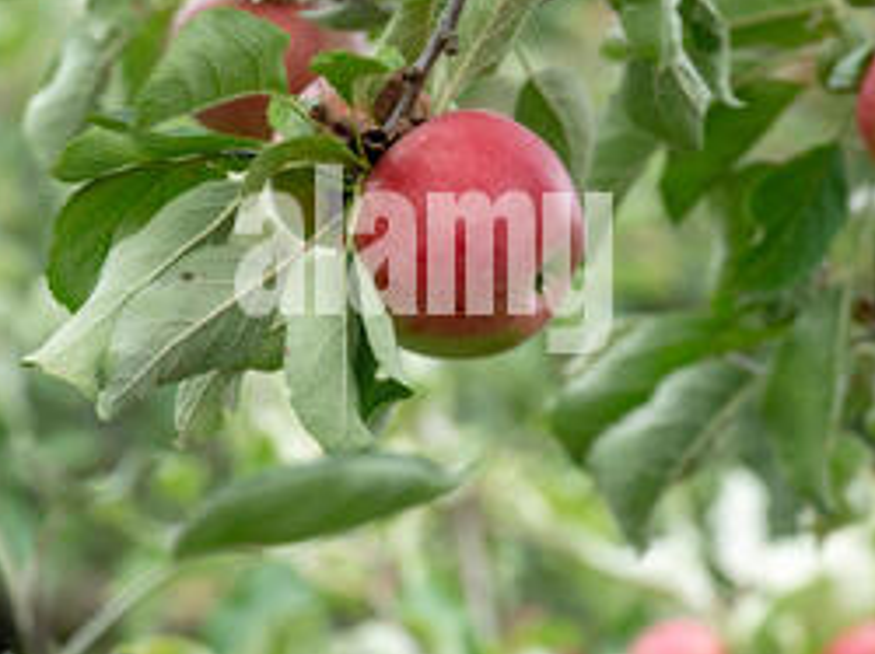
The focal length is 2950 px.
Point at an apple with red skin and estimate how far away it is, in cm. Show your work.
Location: (470, 232)
Opposite edges: (456, 354), (481, 113)
Size in the image = √((481 - 456)² + (354 - 113)²) = 242 px
Physical size ≈ 7.3 cm
Depth = focal length · physical size / size in the image = 2950 · 7.3 / 242 = 89.0 cm
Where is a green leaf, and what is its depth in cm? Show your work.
Location: (313, 501)
Opposite edges: (176, 540), (456, 477)
Size in the image = √((456 - 176)² + (540 - 477)²) = 287 px
Physical size ≈ 8.9 cm
Depth = focal length · physical size / size in the image = 2950 · 8.9 / 287 = 91.5 cm
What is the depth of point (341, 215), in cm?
89.8
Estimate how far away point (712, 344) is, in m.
1.264
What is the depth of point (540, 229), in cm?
90.1
